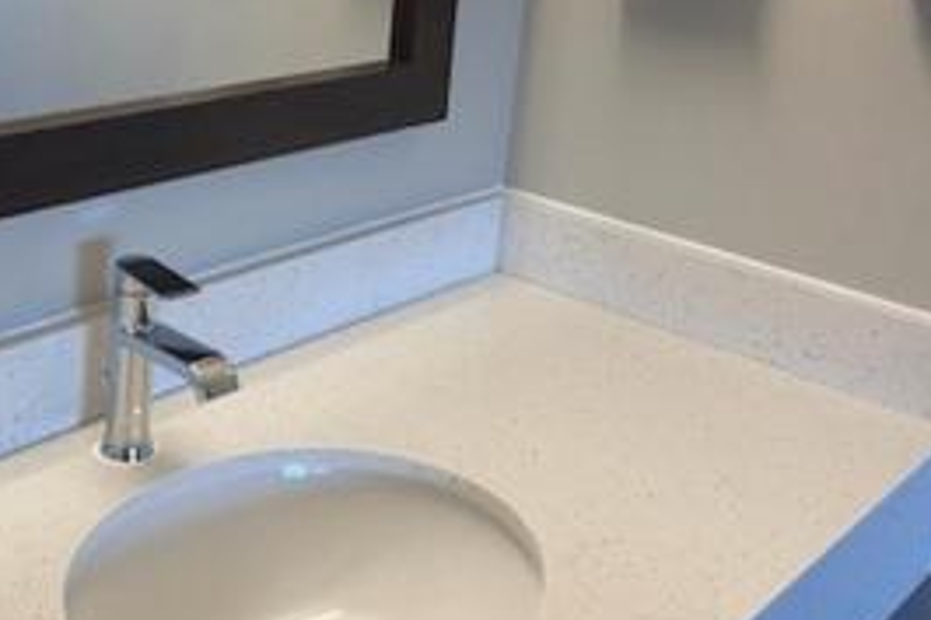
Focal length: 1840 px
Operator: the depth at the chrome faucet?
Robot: approx. 1.5 meters
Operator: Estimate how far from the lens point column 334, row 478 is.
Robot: approx. 1.6 meters
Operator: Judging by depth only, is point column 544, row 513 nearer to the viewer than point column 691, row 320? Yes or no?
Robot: yes
